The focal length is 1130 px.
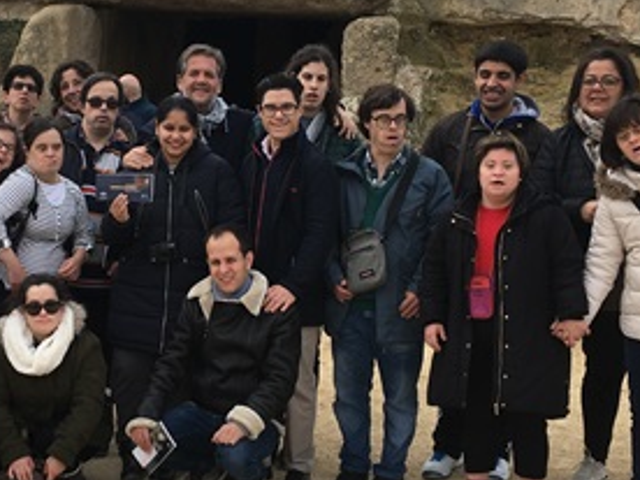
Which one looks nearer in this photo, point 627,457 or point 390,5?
point 627,457

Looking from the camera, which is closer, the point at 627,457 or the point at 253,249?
the point at 253,249

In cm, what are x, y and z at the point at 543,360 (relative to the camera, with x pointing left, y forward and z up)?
(-80, 429, -44)

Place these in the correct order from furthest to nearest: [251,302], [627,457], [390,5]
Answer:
[390,5] > [627,457] > [251,302]

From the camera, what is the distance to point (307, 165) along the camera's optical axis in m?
4.59

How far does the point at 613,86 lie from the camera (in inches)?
186

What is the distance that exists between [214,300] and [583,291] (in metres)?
1.37

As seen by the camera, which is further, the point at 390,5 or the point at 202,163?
the point at 390,5

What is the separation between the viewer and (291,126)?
452cm

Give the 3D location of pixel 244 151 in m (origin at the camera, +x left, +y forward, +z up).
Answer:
(0.33, 5.00, 0.39)

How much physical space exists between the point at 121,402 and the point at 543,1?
267 inches

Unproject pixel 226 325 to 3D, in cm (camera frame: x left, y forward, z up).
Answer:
(37, 443, -34)

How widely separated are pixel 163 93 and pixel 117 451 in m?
6.92

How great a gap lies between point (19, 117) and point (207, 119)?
40.2 inches

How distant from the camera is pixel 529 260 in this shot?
4303 millimetres

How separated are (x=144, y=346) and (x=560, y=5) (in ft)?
21.9

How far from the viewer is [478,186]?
14.6 feet

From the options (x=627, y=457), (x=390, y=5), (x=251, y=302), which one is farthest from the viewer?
(x=390, y=5)

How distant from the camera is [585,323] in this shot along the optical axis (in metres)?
4.34

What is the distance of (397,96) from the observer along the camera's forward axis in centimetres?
460

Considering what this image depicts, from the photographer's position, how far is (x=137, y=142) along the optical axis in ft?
16.3

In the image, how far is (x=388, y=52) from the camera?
9.36 m

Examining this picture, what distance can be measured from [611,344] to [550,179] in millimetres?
711
